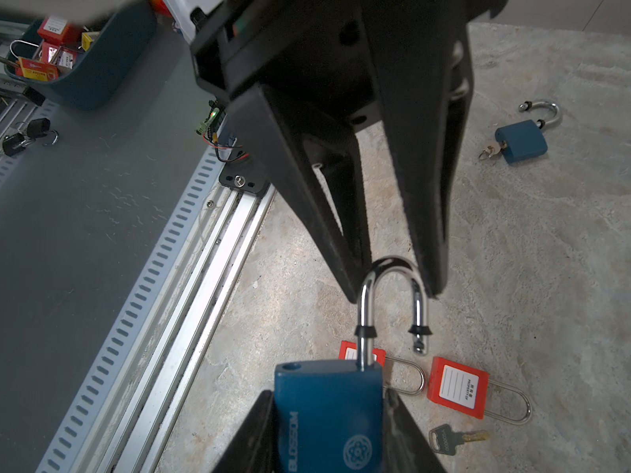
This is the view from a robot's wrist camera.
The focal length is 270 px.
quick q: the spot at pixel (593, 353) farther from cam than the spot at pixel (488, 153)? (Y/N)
N
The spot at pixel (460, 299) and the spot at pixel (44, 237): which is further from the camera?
the spot at pixel (44, 237)
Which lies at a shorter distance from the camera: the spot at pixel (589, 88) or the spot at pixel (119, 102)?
the spot at pixel (589, 88)
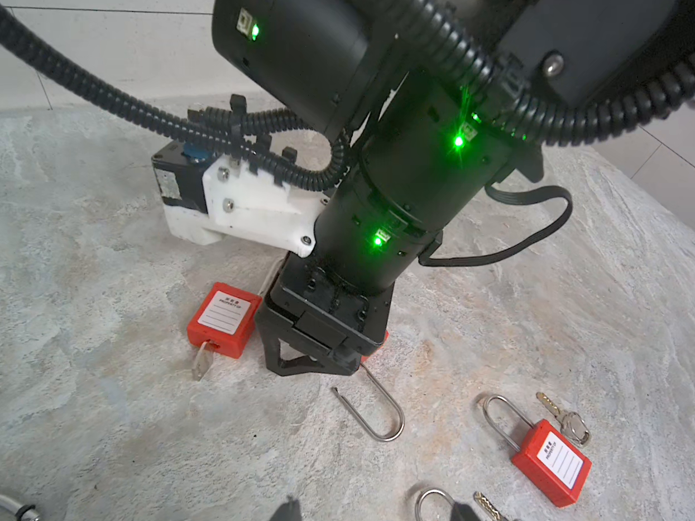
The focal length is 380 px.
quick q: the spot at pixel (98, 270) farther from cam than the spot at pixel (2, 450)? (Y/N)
Y
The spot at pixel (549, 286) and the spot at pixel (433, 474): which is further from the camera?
the spot at pixel (549, 286)
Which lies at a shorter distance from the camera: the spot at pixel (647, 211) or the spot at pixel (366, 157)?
the spot at pixel (366, 157)
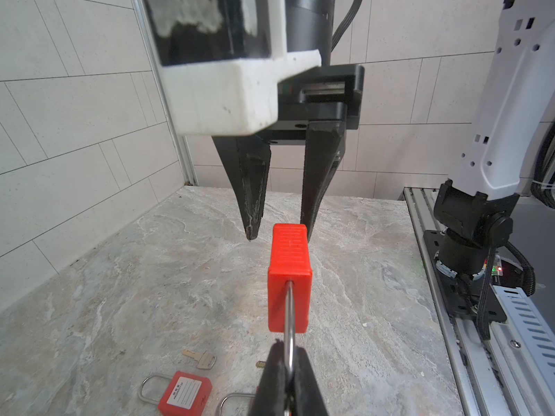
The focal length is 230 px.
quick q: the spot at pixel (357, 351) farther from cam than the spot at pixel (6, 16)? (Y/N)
N
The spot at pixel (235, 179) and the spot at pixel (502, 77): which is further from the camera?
the spot at pixel (502, 77)
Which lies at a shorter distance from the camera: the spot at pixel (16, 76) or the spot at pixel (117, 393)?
the spot at pixel (117, 393)
